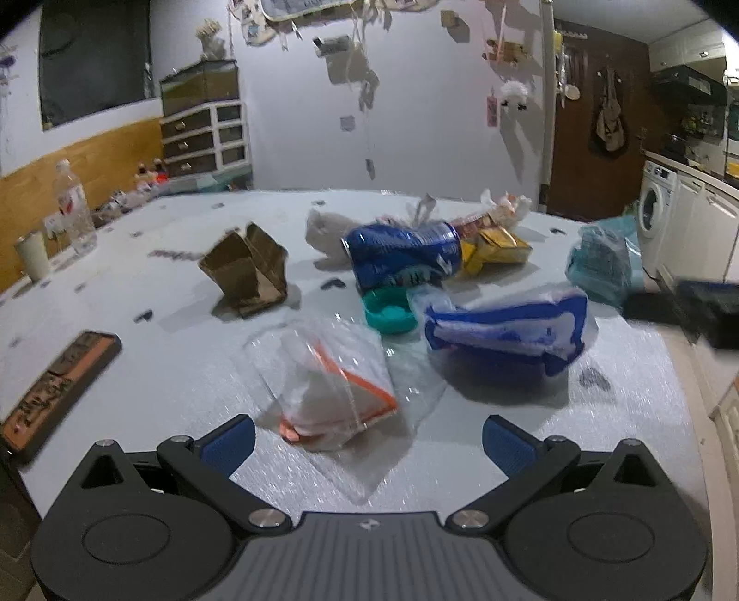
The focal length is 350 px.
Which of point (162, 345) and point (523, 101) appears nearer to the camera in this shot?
point (162, 345)

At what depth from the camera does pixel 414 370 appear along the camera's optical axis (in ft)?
0.795

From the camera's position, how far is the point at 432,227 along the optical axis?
1.024 ft

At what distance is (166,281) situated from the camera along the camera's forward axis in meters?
0.392

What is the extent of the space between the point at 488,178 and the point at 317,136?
0.638 metres

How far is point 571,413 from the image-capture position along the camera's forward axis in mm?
198

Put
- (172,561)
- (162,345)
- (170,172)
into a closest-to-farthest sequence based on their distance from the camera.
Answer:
(172,561) < (162,345) < (170,172)

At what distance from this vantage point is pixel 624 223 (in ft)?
0.975

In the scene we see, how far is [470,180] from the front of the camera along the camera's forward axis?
101.1cm

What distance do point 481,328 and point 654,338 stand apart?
8.10 inches

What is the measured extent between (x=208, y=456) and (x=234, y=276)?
24.6cm

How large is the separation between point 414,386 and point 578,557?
0.613 feet

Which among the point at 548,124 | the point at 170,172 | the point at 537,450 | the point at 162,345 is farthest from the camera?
the point at 170,172

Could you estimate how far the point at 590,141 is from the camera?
211.3cm

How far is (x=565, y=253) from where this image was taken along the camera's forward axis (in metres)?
0.399

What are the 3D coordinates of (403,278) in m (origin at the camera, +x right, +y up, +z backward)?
(0.030, 0.052, -0.304)

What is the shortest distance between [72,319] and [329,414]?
0.414 m

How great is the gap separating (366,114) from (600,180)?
2445mm

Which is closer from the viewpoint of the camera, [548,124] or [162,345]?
[162,345]

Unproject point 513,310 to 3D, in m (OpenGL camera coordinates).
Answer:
(0.091, 0.017, -0.205)

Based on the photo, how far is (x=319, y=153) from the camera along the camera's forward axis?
116.0cm

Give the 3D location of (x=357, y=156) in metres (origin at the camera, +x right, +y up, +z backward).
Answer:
(-0.043, 0.646, -1.115)
